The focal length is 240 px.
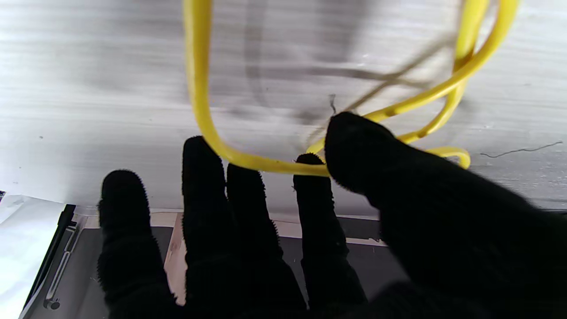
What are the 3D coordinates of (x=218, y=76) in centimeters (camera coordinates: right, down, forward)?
(-2.6, -3.5, 10.1)

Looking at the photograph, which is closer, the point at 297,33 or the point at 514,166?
the point at 297,33

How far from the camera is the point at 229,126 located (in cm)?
14.6

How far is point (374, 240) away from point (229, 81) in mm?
610

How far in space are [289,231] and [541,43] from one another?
0.572 m

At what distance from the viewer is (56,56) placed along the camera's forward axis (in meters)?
0.092

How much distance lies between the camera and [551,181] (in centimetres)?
24.4

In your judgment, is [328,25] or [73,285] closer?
[328,25]

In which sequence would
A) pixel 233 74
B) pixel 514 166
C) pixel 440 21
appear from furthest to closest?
pixel 514 166
pixel 233 74
pixel 440 21

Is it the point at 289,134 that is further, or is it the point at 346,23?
the point at 289,134

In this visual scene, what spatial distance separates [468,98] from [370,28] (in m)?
0.069

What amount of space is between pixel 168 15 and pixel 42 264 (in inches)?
30.97

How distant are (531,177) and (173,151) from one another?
336mm

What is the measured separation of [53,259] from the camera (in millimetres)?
594

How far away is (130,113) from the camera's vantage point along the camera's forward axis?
134mm

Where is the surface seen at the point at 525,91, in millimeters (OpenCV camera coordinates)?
(108, -31, 105)

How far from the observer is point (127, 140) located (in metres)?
0.171

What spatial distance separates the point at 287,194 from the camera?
13.85 inches

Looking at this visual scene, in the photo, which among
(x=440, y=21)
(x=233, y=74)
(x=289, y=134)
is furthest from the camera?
(x=289, y=134)

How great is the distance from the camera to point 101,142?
0.176 m

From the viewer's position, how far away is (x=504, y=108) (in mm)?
118

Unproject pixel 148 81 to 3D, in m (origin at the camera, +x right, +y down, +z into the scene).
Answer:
(-0.057, -0.035, 0.105)

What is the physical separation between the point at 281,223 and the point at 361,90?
0.538m
